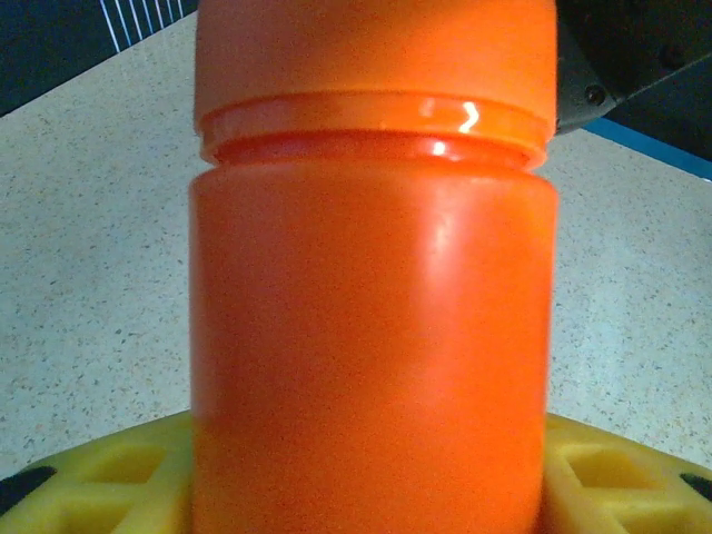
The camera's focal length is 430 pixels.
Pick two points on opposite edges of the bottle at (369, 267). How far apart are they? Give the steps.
Physical span ≈ 4.8 cm
Edges: (190, 267), (553, 267)
Span in pixels = 553 - 190 = 363 px
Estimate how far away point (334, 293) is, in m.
0.048
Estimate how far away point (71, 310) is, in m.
0.317
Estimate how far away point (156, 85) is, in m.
0.480
